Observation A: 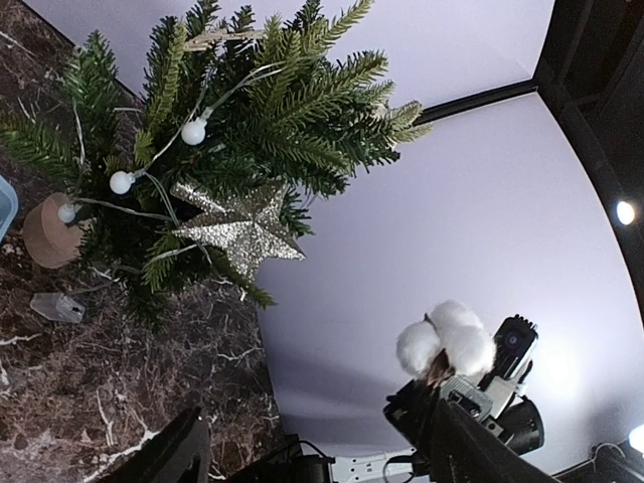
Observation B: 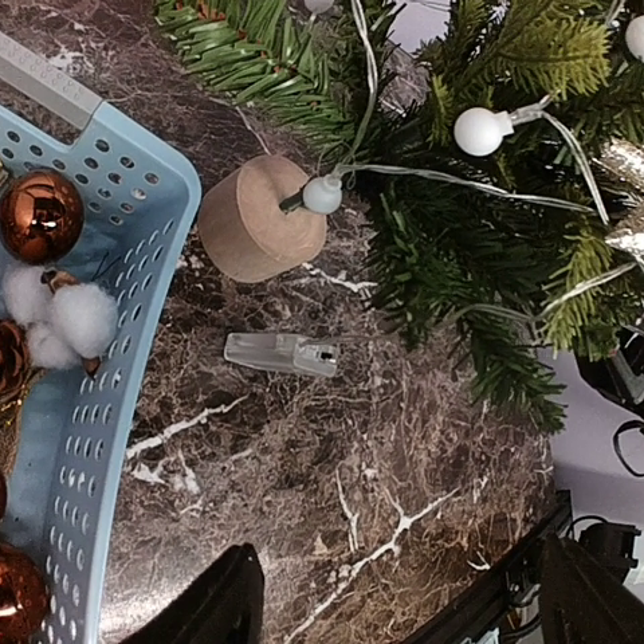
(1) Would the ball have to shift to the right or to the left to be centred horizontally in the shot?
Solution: Left
